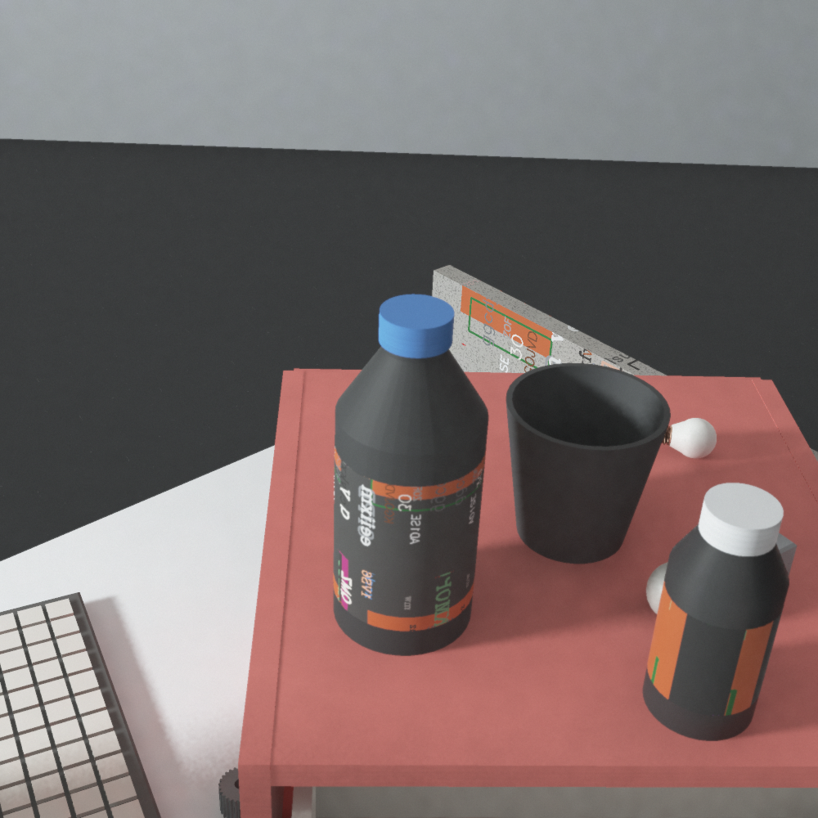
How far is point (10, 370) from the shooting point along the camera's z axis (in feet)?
8.216

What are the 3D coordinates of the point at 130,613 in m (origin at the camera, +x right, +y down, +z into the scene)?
(-0.199, 0.146, 0.852)

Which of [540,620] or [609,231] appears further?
[609,231]

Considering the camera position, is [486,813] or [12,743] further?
[12,743]

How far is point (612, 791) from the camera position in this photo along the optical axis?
567 mm

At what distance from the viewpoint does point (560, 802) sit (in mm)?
571

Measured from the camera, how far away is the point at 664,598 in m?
0.483

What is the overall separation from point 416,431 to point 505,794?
7.97 inches

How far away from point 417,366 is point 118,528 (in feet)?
1.729

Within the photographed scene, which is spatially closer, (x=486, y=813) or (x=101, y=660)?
(x=486, y=813)

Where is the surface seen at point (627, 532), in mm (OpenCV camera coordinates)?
(113, 64, 614)

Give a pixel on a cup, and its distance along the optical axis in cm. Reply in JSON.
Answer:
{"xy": [577, 480], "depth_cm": 55.3}

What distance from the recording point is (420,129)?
3666mm

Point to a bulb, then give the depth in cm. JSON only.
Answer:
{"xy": [691, 438], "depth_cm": 66.0}

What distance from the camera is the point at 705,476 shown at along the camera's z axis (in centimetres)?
65.9

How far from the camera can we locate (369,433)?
1.566ft

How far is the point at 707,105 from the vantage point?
363.3cm

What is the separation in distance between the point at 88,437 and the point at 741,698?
1973 mm

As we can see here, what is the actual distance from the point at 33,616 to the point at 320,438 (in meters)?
0.283
